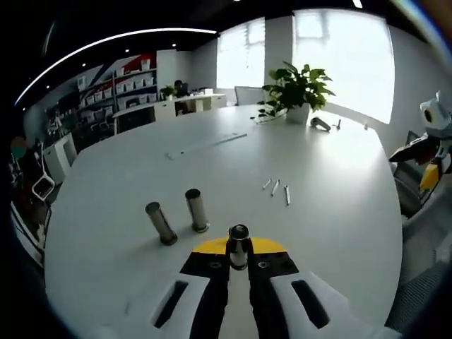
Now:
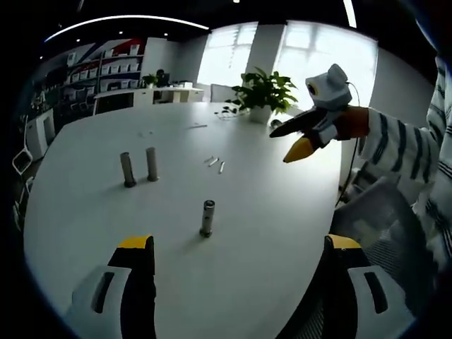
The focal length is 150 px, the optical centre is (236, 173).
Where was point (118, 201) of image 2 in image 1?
[156, 268]
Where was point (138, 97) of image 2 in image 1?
[159, 111]
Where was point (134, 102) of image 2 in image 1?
[156, 115]
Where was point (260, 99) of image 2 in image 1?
[297, 97]
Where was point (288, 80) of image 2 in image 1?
[322, 73]
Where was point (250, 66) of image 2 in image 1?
[268, 63]
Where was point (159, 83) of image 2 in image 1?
[179, 94]
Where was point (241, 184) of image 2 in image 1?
[315, 217]
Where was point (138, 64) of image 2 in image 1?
[152, 78]
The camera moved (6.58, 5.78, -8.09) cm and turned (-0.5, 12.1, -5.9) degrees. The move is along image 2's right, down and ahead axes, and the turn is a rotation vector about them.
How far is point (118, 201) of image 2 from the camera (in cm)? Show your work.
In image 1: (156, 268)
Lens distortion: too large to triangulate
Depth: about 19.8 cm
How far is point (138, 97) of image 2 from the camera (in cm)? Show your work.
In image 1: (159, 111)
Lens distortion: too large to triangulate
Depth: about 203.2 cm
